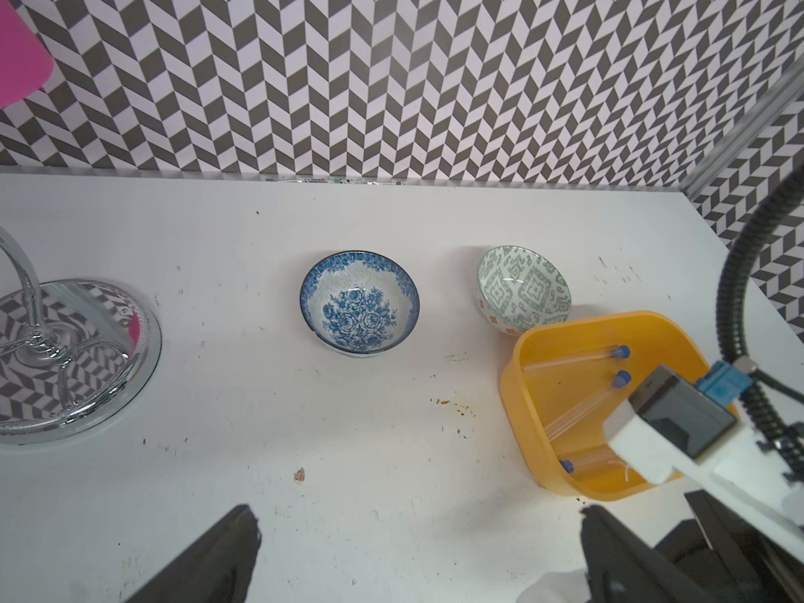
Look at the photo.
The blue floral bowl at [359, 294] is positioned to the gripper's left.
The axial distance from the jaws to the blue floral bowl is 30 centimetres.
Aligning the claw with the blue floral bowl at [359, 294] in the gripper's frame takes 5 centimetres left and 6 centimetres down.
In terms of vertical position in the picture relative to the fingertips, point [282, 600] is further down.
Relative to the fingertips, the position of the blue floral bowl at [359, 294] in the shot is higher.
